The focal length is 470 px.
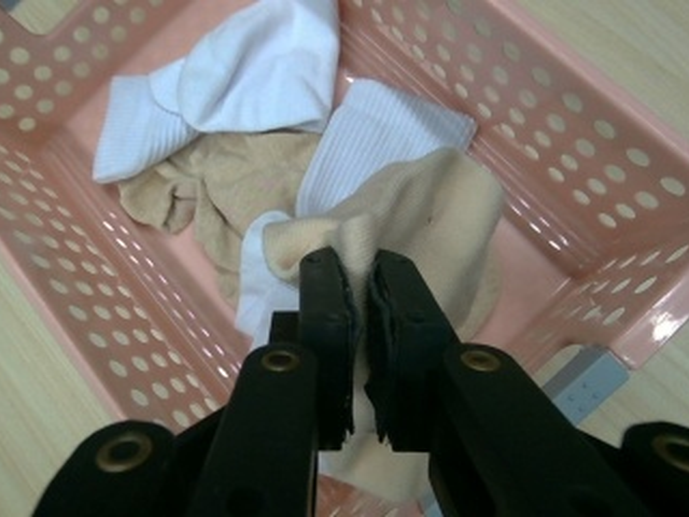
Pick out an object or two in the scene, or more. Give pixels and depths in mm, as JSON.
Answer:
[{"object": "pink perforated basket", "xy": [608, 162], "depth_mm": 188}, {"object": "tan sock", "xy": [438, 216], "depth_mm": 145}]

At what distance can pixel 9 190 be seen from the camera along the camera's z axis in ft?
0.705

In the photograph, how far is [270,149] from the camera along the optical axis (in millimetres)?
242

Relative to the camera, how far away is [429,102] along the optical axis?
24.9 cm

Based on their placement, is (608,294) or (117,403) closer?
(117,403)

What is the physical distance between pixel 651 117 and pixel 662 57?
0.383ft

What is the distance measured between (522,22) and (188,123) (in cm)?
16.1

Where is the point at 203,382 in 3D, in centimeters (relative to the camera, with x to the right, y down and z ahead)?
(-7.2, 6.3, 23.5)

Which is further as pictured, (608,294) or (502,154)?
(502,154)

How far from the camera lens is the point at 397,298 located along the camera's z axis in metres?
0.084

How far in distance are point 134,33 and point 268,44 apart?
0.086m

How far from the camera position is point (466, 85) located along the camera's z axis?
0.227 meters

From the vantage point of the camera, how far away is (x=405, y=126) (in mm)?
242

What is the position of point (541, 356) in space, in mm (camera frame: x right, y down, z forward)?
(76, 38, 186)

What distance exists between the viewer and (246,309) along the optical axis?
0.774 feet

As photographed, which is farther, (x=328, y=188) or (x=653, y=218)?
(x=328, y=188)

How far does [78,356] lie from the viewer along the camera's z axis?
0.169m

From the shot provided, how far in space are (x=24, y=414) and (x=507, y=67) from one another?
30.9 cm
